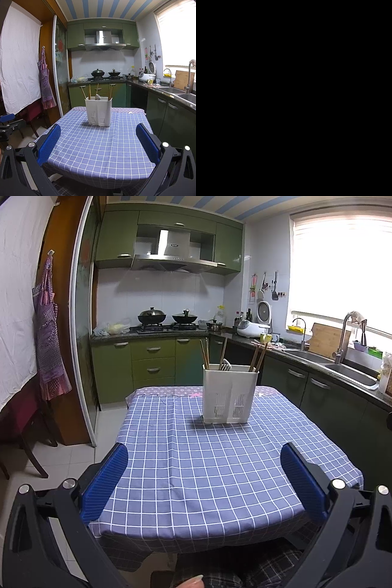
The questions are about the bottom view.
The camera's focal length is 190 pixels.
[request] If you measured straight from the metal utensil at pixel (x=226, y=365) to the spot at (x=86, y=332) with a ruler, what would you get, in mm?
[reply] 1569 millimetres
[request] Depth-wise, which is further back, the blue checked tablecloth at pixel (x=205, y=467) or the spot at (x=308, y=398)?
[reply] the spot at (x=308, y=398)
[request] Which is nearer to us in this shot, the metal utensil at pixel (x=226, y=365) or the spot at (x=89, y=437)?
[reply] the metal utensil at pixel (x=226, y=365)
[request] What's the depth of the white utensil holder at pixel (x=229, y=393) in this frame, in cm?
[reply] 48.2 centimetres
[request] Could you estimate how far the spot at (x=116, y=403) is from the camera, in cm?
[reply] 192.3 centimetres
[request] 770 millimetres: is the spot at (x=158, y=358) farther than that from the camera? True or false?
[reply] true
